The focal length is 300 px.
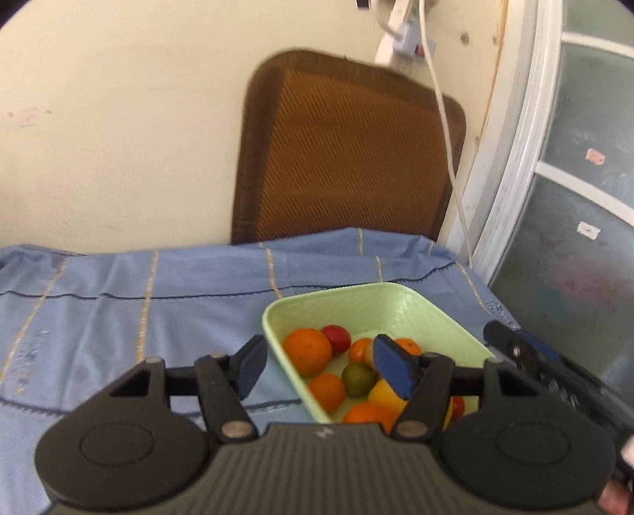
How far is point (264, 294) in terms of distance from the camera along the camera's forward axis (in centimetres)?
34.0

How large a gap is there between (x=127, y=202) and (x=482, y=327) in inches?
20.02

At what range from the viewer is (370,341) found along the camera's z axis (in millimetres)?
249

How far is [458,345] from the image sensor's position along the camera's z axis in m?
0.257

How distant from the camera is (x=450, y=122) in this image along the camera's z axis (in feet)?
1.353

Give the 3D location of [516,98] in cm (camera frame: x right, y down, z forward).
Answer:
(35.9, -32.7, 39.4)

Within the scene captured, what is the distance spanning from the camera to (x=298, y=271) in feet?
1.252

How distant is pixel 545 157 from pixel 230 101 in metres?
0.497

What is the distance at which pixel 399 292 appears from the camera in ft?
1.022

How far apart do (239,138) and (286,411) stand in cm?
30.5

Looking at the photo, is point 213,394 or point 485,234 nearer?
point 213,394

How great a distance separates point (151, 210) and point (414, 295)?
1.142 ft

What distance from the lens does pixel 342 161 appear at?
0.391 metres

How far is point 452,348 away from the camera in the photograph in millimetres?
261

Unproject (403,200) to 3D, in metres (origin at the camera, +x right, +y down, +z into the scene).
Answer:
(0.131, -0.120, 0.468)

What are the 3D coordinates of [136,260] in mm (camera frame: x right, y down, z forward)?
(-254, -17, 341)

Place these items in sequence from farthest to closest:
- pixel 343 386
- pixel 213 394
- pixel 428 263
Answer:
1. pixel 428 263
2. pixel 343 386
3. pixel 213 394

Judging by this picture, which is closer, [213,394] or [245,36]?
[213,394]

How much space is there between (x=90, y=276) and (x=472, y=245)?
64.9 cm

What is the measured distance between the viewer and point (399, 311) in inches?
12.19

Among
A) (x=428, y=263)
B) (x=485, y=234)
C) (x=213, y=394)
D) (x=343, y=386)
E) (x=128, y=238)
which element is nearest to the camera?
(x=213, y=394)

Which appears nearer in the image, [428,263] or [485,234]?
[428,263]

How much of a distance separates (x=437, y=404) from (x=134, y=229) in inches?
16.29
